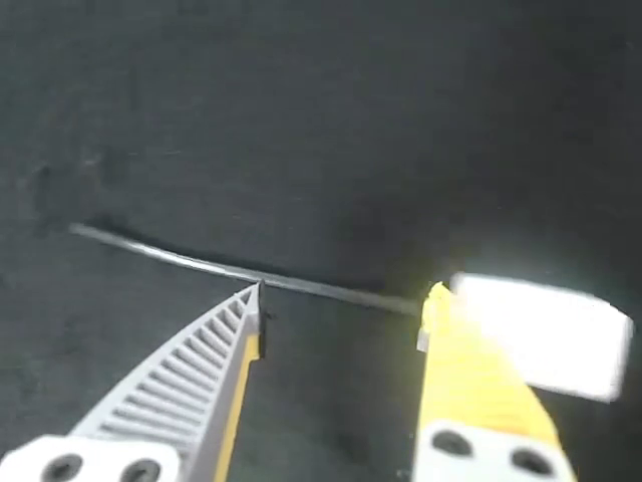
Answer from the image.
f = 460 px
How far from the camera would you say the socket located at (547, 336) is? Roughly 16.3 centimeters.
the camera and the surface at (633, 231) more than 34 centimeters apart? no
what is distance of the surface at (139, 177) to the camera Its depth is about 16.7 centimeters.
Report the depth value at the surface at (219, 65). Its depth is about 16.5 centimeters.
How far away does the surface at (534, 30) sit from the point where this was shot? About 16.1 centimeters.
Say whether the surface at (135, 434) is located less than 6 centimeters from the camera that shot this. no
